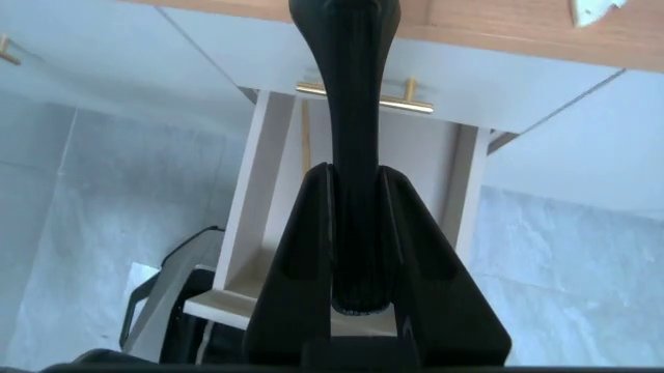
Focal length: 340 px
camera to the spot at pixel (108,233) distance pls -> 116.8 centimetres
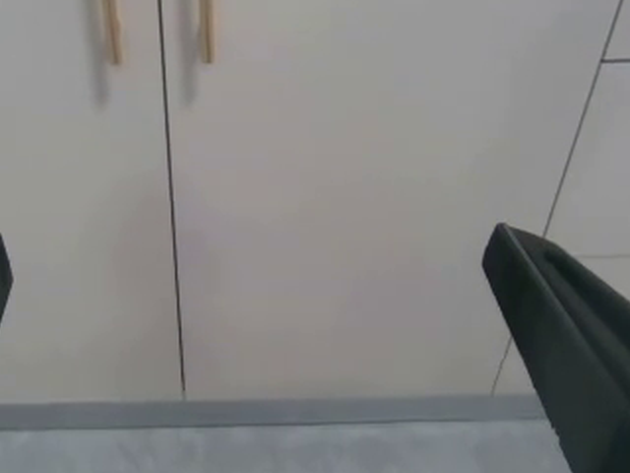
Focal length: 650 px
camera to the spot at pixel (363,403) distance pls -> 95.4 centimetres
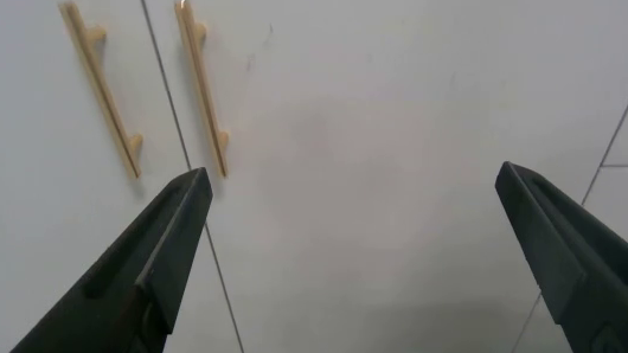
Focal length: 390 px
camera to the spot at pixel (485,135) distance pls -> 34.6 centimetres
